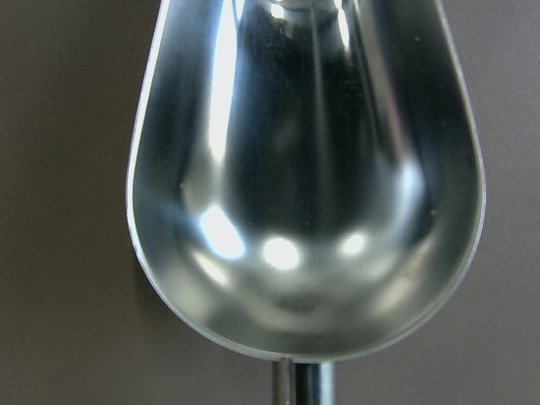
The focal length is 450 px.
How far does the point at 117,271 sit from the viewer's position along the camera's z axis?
0.577 ft

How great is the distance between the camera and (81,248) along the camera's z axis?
17.3 centimetres

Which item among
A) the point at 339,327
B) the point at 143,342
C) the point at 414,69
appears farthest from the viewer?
the point at 143,342

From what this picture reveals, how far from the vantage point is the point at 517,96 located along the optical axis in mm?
177

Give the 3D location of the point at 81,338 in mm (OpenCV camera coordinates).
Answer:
(-74, 54, 179)

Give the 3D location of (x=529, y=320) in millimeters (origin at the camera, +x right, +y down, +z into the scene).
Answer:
(108, 49, 193)

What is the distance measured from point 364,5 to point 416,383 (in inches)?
5.94

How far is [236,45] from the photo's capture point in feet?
0.52

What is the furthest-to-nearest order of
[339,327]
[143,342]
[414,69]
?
[143,342]
[414,69]
[339,327]

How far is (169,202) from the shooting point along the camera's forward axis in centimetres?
15.9

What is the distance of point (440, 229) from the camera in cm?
16.3

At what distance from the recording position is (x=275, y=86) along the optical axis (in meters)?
0.16

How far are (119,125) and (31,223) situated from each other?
5.0 cm

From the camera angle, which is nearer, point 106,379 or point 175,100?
point 175,100

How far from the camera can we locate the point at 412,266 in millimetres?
157

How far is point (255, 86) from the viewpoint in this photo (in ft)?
0.53

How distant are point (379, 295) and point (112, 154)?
4.27 inches

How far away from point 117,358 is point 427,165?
0.14 metres

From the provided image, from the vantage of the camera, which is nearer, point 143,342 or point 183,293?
point 183,293

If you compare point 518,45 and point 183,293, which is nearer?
point 183,293

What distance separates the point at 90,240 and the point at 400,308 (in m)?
0.12

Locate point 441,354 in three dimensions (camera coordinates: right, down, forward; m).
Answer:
(0.071, 0.063, 0.192)
